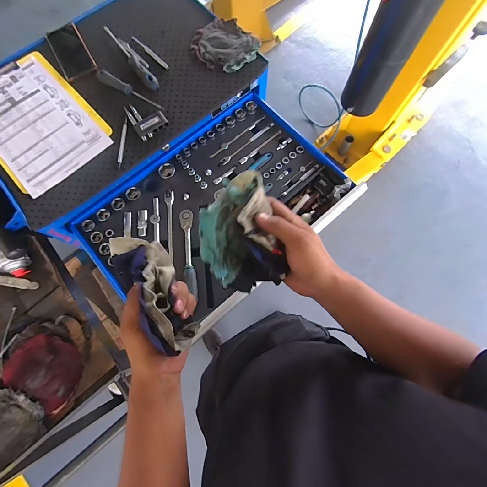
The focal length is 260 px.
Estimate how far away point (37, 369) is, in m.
0.593
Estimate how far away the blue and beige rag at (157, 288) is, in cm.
30.8
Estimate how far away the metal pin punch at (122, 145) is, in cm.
59.7
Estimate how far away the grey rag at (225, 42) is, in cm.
66.3
